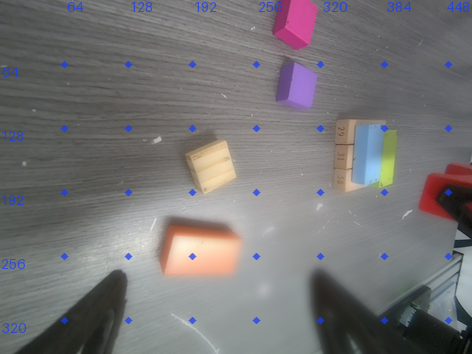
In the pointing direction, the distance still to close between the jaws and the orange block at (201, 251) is 47 mm.
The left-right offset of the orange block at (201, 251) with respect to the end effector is 9 mm left.
